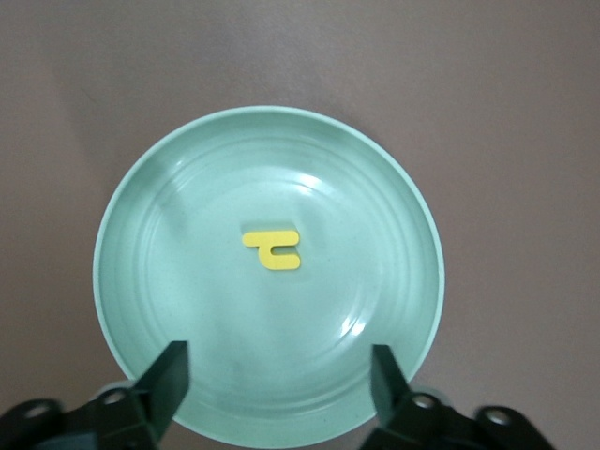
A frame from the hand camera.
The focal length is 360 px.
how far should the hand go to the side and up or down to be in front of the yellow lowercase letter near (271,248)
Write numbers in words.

left one centimetre, up four centimetres

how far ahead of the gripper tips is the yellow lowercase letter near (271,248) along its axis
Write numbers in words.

six centimetres

